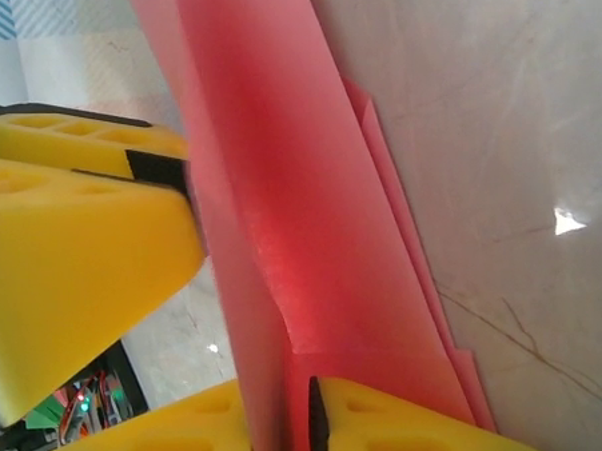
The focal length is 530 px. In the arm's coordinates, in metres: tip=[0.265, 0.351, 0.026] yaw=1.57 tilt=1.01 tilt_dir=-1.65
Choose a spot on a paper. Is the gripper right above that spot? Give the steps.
Paper: pixel (323, 298)
Going straight down, the gripper lands at: (289, 403)
Offset right in the image ≈ -0.005 m, after correcting for the viewing angle (in raw pixels, the point is right of the landing spot)
Offset up in the image ≈ 0.015 m
Image right, in the arm's axes = (cos(yaw), sin(yaw)) = (cos(1.57), sin(1.57)) = (0.001, 1.000)
Image up, in the arm's axes = (-sin(yaw), cos(yaw)) = (-1.000, 0.001)
Move = offset right × image right + offset up × image up = -0.005 × (0.001, 1.000) + 0.015 × (-1.000, 0.001) = (-0.015, -0.005) m
Goal = tip + move = (0.265, 0.351) + (-0.015, -0.005) = (0.250, 0.346) m
Distance to move = √((-0.015)² + (-0.005)²) = 0.016 m
Lined up (within 0.02 m)? 0.016 < 0.02, so yes
